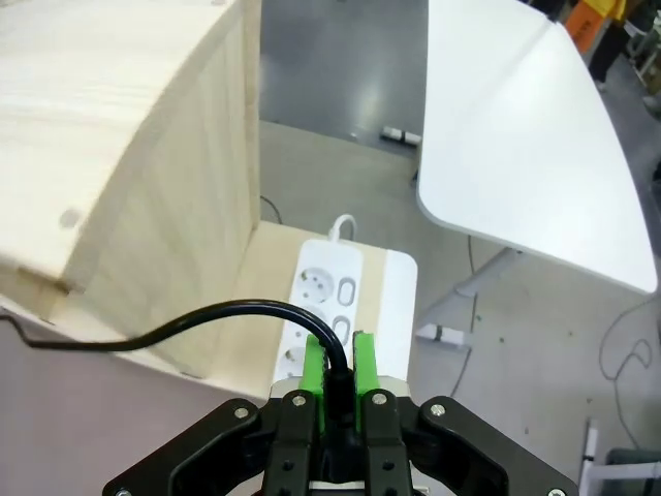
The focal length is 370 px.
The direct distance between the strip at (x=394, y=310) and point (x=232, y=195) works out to 0.222 m.
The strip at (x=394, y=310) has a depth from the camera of 0.420 m.
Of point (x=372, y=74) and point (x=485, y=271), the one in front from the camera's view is point (x=485, y=271).
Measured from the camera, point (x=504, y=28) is 0.943 m away.
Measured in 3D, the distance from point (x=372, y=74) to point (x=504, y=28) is 1.188 m.
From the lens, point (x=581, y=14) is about 2.259 m away.
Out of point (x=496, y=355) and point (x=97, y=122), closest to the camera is point (x=97, y=122).
